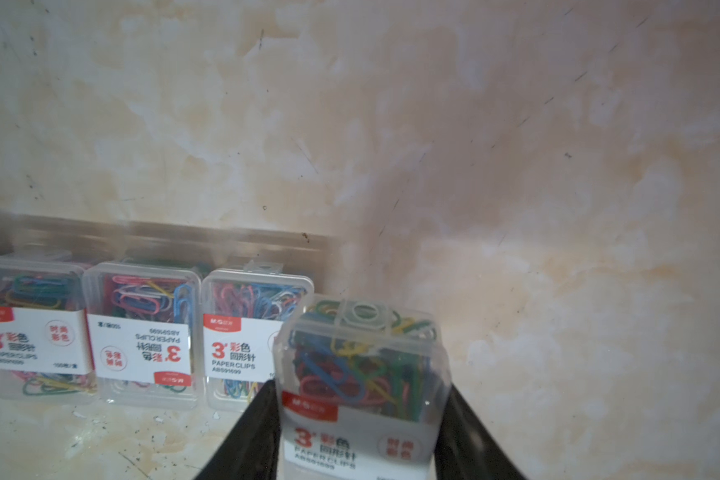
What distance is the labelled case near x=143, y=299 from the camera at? roughly 12.9 cm
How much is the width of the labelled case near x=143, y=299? roughly 4.9 cm
